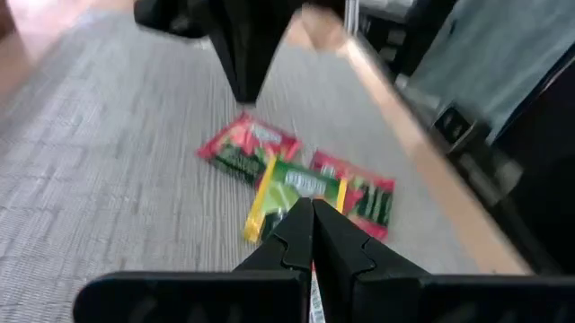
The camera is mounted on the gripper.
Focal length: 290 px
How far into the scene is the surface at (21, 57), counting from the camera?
Roughly 10.6 in from the viewpoint.
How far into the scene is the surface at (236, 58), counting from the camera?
Roughly 7.9 in from the viewpoint.
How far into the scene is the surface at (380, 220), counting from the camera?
Roughly 9.4 in from the viewpoint.
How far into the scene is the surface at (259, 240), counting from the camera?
Roughly 7.8 in from the viewpoint.
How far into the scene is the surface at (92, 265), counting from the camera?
Roughly 6.4 in from the viewpoint.
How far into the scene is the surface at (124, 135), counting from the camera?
Roughly 9.2 in from the viewpoint.
